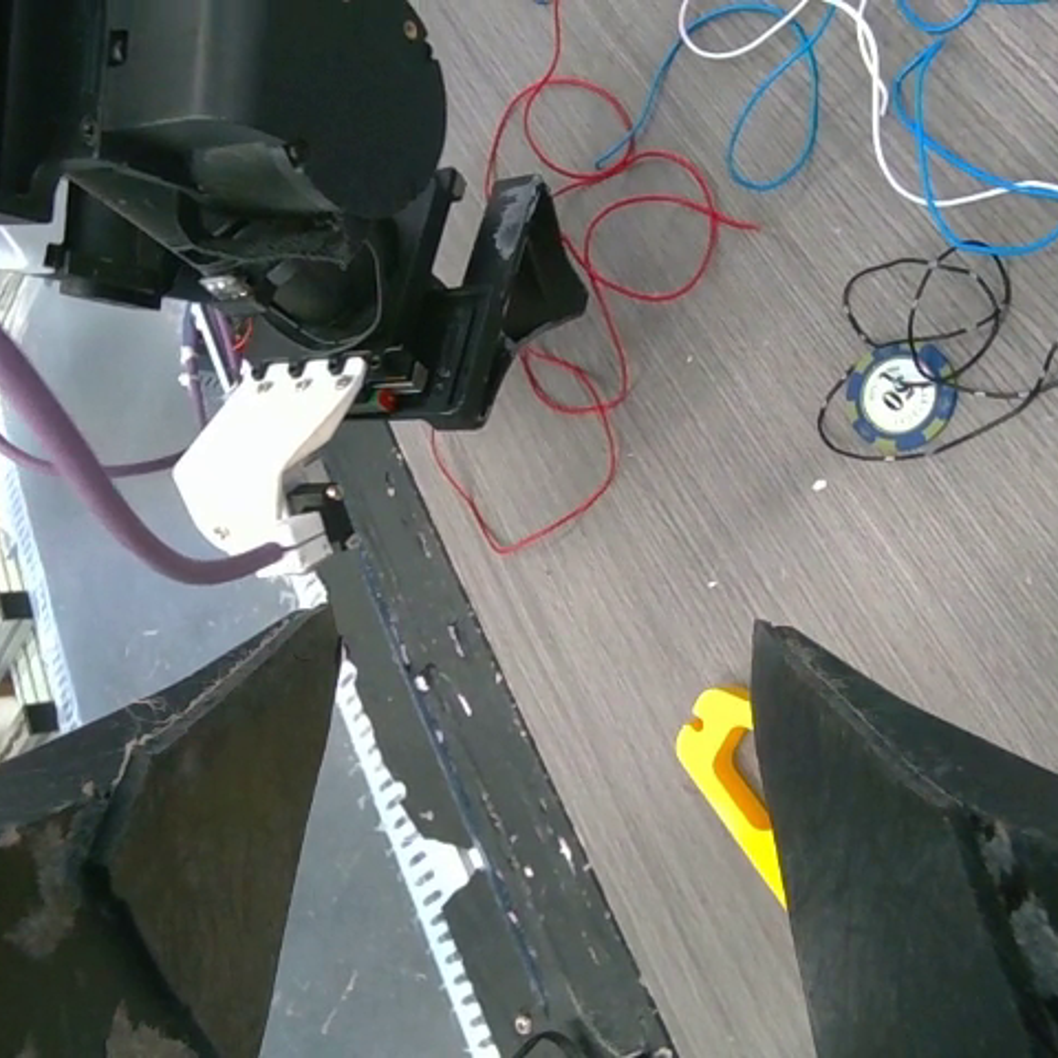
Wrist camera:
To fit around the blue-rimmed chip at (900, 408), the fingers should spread 3.8 cm.
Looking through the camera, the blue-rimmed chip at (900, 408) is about 34.1 cm away.
